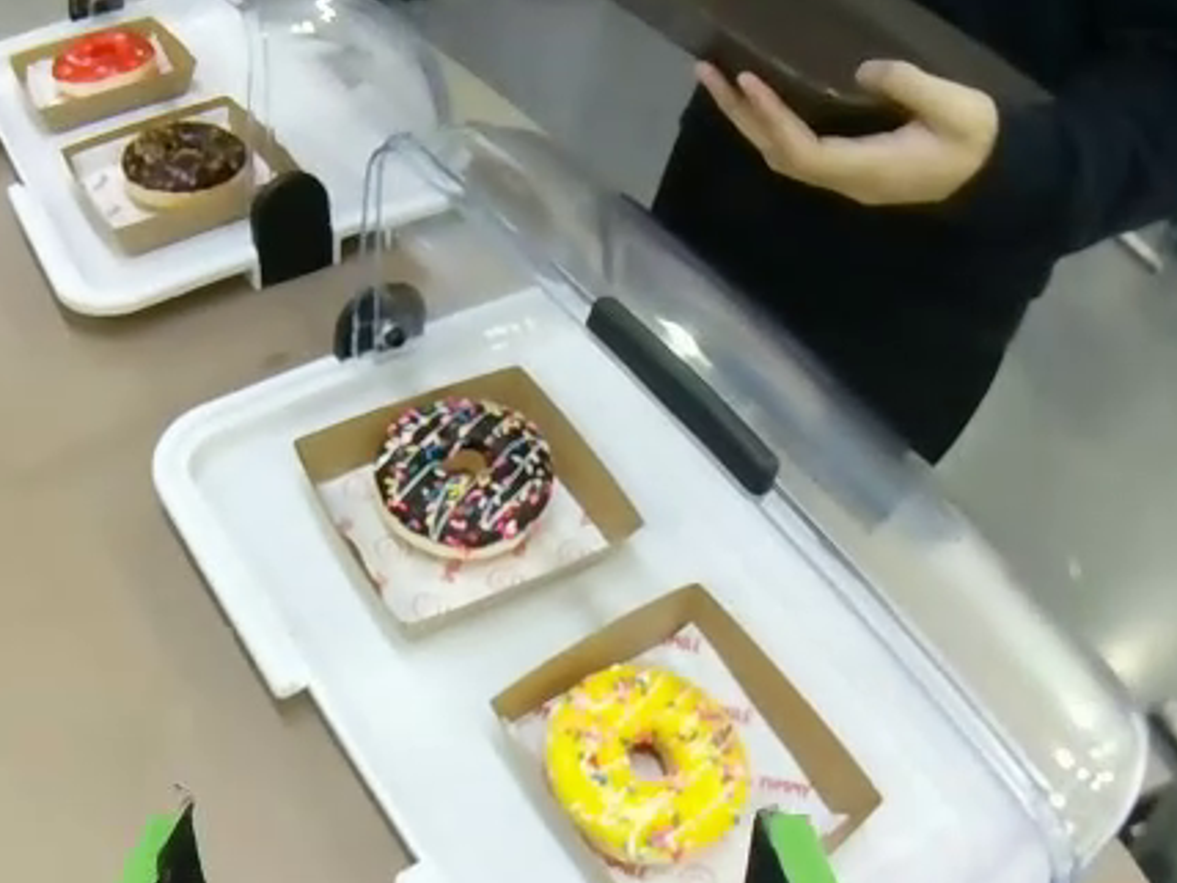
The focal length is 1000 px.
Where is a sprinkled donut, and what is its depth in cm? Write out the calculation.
Pixel: (463, 469)
Edges: (375, 477), (554, 477)
Apparent span = 554 - 375 = 179 px
Physical span ~ 9.2 cm
Distance from the camera = focal length * physical span / apparent span = 1000 * 9.2 / 179 = 51.4 cm
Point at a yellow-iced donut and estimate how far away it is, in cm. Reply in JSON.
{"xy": [639, 821], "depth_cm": 40.7}
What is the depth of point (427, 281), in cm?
58.2
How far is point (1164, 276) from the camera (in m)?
2.427
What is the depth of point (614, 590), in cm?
51.3
